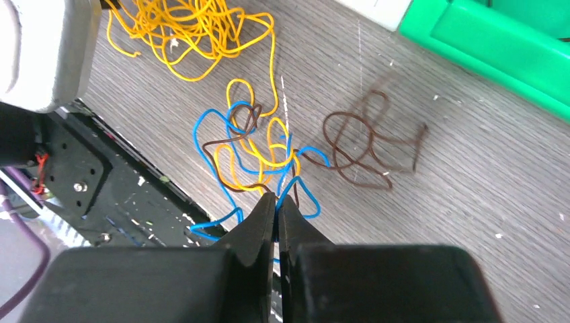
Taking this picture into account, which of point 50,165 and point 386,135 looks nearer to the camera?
point 386,135

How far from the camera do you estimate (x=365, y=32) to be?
0.610 ft

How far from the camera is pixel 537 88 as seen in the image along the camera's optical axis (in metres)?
0.135

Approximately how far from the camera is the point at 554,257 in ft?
0.568

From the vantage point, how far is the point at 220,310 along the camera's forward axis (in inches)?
1.45

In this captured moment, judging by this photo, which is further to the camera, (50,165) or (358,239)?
(50,165)

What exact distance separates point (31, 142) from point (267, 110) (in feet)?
0.764

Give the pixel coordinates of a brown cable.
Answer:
(363, 145)

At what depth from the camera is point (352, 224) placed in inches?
8.22

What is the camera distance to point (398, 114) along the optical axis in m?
0.188

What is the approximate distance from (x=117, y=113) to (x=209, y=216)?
4.96 inches

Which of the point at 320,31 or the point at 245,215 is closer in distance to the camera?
the point at 320,31

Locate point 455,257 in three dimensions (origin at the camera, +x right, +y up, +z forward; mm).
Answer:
(20, -11, 33)

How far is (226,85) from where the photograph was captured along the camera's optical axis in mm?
222

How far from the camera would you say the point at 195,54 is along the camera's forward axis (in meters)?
0.227

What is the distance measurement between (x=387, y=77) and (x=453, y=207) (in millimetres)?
94

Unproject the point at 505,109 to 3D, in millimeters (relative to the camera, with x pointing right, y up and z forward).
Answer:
(132, 33, 169)

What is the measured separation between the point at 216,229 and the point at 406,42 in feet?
0.652
